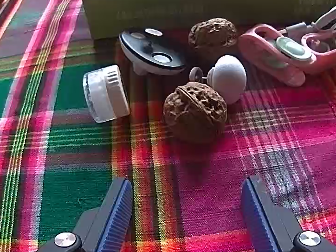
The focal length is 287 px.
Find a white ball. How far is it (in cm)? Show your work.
Position in the image: (231, 77)
Edge pixels: (215, 64), (243, 92)
Size in the image = sqrt((243 - 215)^2 + (92 - 64)^2) = 40 px
True size ≈ 2.1 cm
Distance from the camera = focal length * true size / size in the image = 287 * 2.1 / 40 = 15.1 cm
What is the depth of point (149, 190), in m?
0.126
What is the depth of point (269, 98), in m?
0.160
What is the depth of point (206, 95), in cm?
13.1
